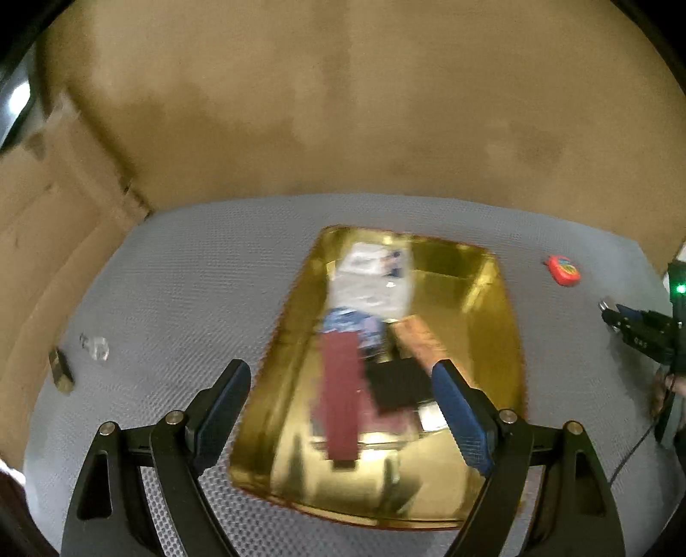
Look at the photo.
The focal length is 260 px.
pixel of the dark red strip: (341, 399)
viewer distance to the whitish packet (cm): 18.7
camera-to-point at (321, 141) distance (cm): 33.0
